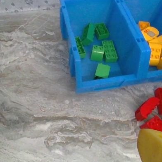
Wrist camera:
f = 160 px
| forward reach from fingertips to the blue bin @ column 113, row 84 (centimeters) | 26.5 |
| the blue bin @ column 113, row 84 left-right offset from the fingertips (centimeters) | right by 11.6 |
